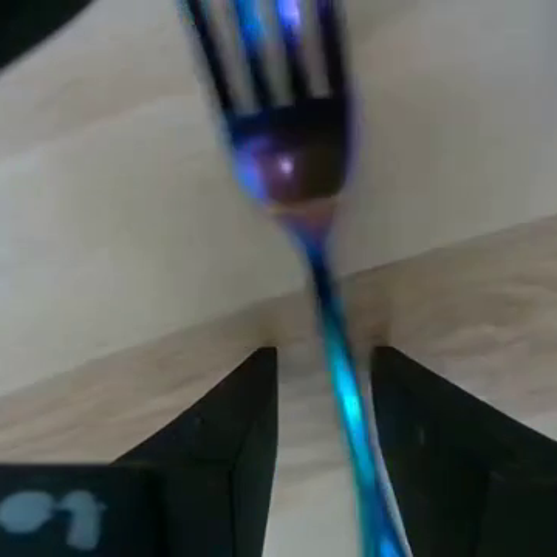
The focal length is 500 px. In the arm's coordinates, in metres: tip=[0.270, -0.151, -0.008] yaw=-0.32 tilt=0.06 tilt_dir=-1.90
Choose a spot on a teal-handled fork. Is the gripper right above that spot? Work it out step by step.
Teal-handled fork: pixel (285, 155)
Going straight down, the gripper lands at: (331, 365)
Error right in the image ≈ -0.010 m
Error up in the image ≈ 0.046 m
Image right, in the arm's axes = (cos(yaw), sin(yaw)) = (cos(-0.32), sin(-0.32)) = (0.949, -0.315)
Image up, in the arm's axes = (-sin(yaw), cos(yaw)) = (0.315, 0.949)
Move = error right × image right + error up × image up = -0.010 × (0.949, -0.315) + 0.046 × (0.315, 0.949) = (0.005, 0.047) m
Target = tip + move = (0.270, -0.151) + (0.005, 0.047) = (0.275, -0.104) m
Length of the move = √(0.005² + 0.047²) = 0.047 m
Lined up (within 0.02 m)? 0.047 ≥ 0.02, so no
